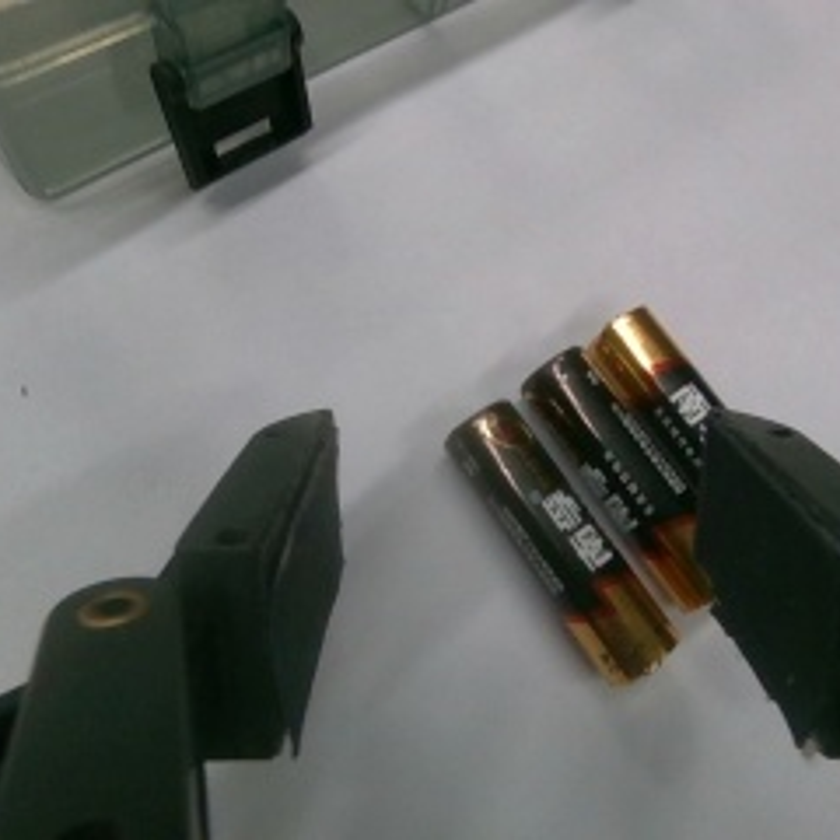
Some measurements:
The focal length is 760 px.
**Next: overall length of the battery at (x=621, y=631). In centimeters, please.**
5.1

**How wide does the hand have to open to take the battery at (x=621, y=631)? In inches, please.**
0.5

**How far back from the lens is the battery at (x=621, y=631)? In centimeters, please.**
12.3

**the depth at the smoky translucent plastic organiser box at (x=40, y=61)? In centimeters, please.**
10.9

